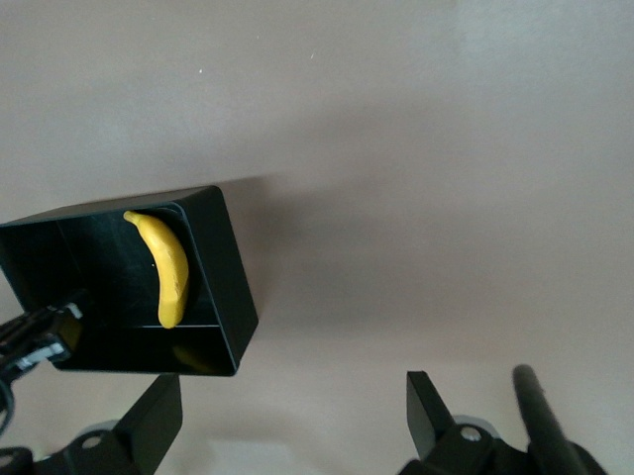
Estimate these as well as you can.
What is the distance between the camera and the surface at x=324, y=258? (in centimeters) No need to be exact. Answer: ~51 centimeters.
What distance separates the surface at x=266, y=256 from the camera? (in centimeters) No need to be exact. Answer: ~53 centimeters.
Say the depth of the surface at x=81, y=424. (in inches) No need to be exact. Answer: ~31 inches.
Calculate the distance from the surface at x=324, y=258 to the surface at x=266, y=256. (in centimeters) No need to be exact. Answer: ~8 centimeters.
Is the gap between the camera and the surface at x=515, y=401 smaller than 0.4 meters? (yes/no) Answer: No.
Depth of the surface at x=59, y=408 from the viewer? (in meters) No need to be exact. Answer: ~0.78 meters.
